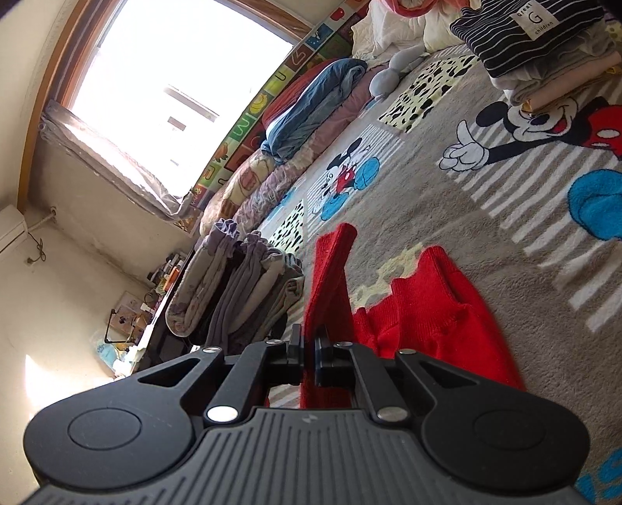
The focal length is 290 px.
Along the optical axis, what's the offset from the surface at (486, 68) to the surface at (140, 239) (cm)?
=> 172.7
Please compare the surface at (233, 77) and the surface at (404, 344) and say which is nearer to the camera.
=> surface at (404, 344)
How much is the distance from the surface at (233, 77) to the surface at (108, 349) (cm)?
=> 190.4
Distance from camera: which is greater, the surface at (467, 159) or the surface at (108, 349)?
=> surface at (108, 349)
Give the 3D distance separating the surface at (404, 344) and the surface at (247, 273). Measure in cm.
=> 36.1
Quick one: depth of the surface at (247, 273) (cm)?
=> 53.7
